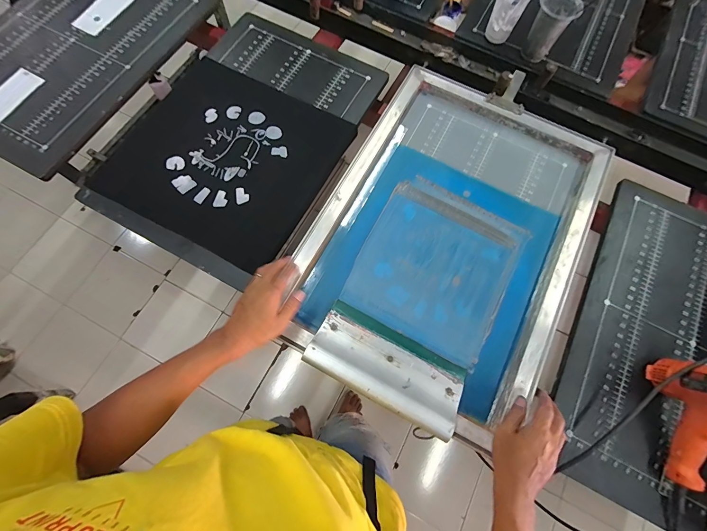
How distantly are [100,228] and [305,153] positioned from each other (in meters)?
1.522

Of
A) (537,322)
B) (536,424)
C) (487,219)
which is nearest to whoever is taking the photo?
(536,424)

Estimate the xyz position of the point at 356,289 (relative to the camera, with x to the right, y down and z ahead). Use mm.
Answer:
(6, 45, 603)

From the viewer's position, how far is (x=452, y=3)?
205.6 centimetres

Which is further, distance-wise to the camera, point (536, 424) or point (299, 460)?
point (536, 424)

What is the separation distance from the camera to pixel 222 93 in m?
0.735

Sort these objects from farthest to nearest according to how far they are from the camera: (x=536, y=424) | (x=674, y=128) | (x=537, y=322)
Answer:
(x=674, y=128)
(x=537, y=322)
(x=536, y=424)

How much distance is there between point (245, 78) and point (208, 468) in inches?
30.18

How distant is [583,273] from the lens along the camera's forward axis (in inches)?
26.32

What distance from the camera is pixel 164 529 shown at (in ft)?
0.734

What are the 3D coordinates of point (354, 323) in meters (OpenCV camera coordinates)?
(0.001, 0.099, 0.565)

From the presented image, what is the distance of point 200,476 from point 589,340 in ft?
2.110

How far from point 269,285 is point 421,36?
74.4 cm

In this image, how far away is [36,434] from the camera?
0.962 ft

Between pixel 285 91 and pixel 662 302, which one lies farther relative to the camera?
pixel 285 91

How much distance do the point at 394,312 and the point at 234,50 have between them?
729 millimetres

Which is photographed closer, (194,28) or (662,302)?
(662,302)

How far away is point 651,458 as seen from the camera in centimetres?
54.0

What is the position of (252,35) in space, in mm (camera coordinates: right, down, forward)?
(-250, -568, 810)

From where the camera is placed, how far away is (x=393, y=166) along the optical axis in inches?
27.15

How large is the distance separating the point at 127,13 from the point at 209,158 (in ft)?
1.687

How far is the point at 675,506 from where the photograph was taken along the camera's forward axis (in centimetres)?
51.0

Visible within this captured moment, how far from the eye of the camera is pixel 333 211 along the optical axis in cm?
62.7
